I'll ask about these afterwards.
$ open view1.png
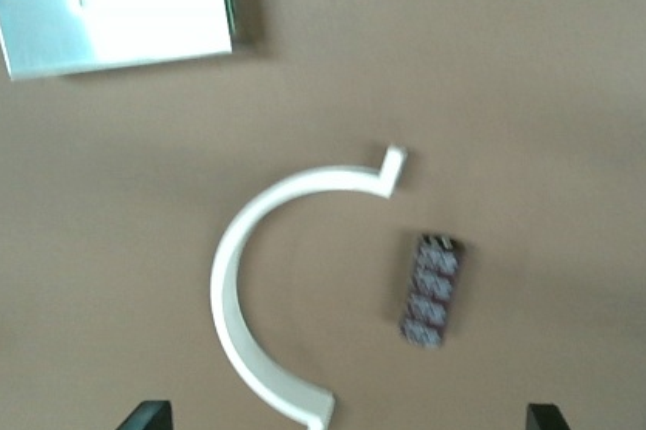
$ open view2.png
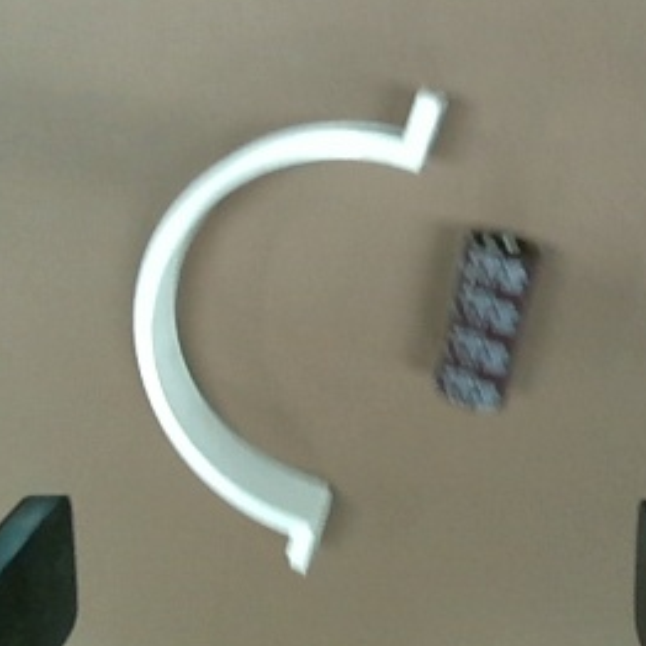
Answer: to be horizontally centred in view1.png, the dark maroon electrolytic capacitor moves left.
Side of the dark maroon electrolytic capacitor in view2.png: right.
